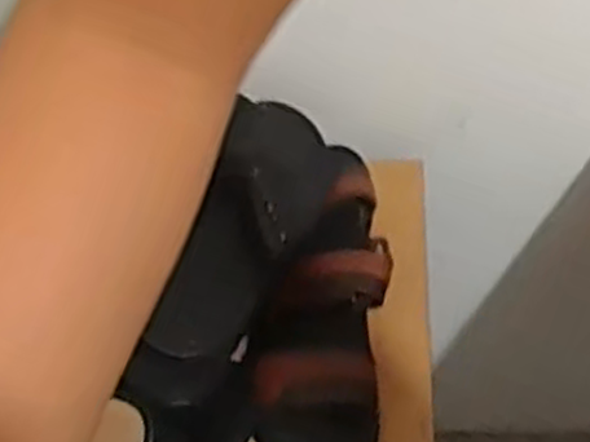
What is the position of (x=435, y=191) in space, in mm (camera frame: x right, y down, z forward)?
(148, -31, 968)

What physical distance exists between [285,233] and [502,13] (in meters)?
0.285

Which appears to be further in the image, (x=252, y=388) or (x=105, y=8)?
(x=252, y=388)

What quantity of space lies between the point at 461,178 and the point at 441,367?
1.673 ft

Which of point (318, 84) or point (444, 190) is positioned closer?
point (318, 84)

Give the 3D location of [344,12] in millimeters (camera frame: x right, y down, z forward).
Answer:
(44, -183, 813)

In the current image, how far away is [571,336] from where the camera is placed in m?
1.378

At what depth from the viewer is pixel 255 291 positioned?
2.531ft

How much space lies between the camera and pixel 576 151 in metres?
0.971

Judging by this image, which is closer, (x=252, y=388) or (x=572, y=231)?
(x=252, y=388)

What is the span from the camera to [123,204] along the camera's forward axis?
249 mm

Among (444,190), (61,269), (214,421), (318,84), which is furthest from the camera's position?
(444,190)

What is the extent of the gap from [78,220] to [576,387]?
4.189 ft

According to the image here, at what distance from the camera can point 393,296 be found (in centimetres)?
80.9

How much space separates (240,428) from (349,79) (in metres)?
0.330

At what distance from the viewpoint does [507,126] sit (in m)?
0.930

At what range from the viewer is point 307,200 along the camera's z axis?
82.2 centimetres

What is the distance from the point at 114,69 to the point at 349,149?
681mm

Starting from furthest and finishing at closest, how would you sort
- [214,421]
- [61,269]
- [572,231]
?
[572,231] → [214,421] → [61,269]

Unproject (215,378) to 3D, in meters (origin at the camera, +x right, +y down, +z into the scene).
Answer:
(-0.061, 0.123, 0.740)

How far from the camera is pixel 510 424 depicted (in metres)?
1.414

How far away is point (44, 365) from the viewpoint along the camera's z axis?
0.232m

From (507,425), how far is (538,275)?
0.245 m
